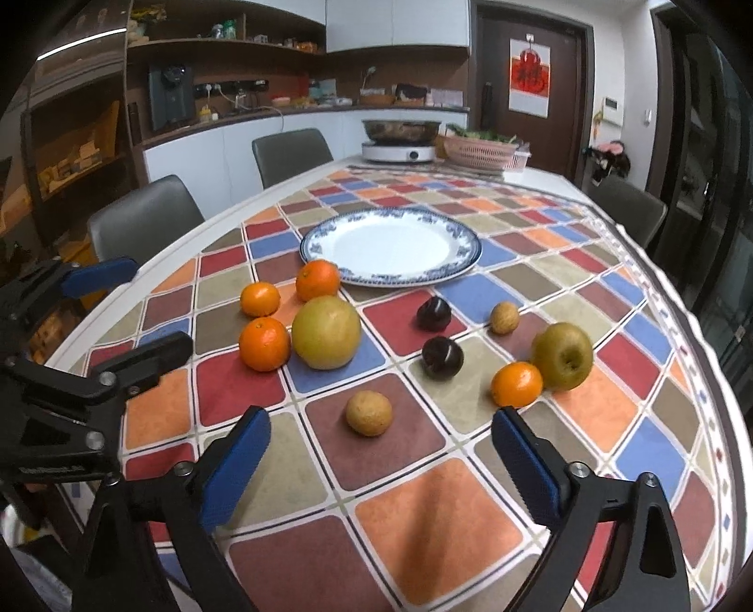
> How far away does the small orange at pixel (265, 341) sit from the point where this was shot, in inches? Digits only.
7.4
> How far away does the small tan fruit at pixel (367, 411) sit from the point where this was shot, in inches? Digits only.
6.0
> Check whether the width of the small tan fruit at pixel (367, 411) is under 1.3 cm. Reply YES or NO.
NO
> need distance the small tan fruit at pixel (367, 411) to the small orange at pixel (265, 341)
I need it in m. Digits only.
0.088
